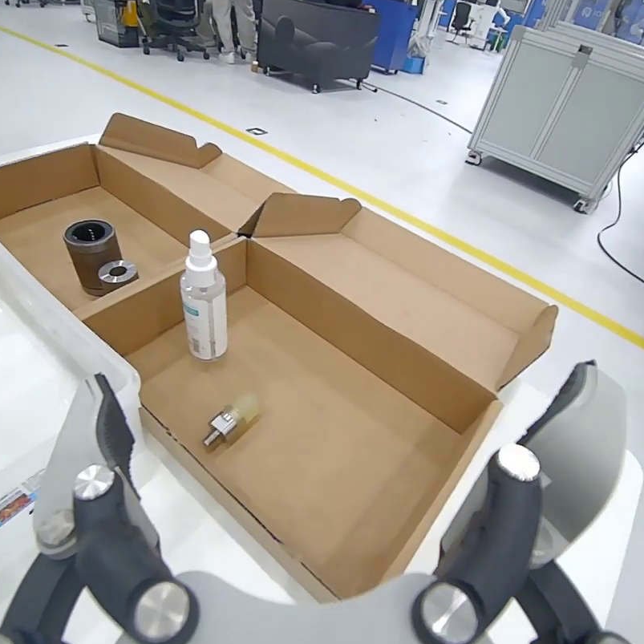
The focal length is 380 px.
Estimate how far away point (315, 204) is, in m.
0.51
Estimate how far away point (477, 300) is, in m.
0.52
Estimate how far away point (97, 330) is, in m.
0.35
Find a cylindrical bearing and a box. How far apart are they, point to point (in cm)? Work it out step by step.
Cylindrical bearing: pixel (91, 242), depth ≈ 38.7 cm
Box: pixel (377, 348), depth ≈ 39.9 cm
Gap in the image plane ≈ 31.2 cm
Depth gap = 39.9 - 38.7 = 1.2 cm
Total distance = √(gap in the image plane² + depth gap²) = √(31.2² + 1.2²) = 31.2 cm
